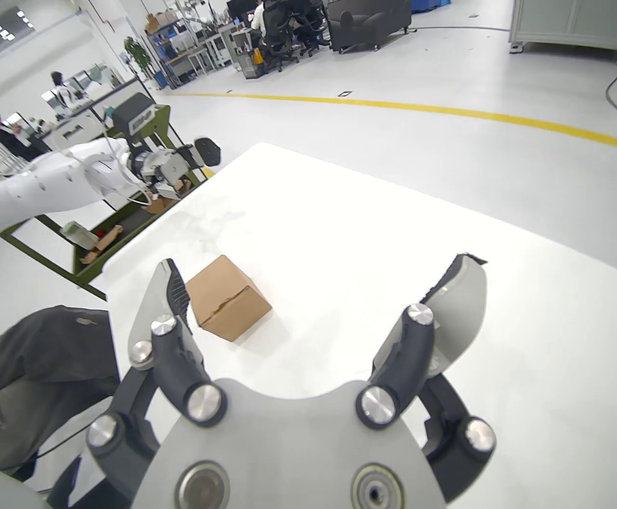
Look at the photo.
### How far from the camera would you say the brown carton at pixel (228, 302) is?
Approximately 30.3 centimetres

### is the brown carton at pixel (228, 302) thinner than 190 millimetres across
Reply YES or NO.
YES

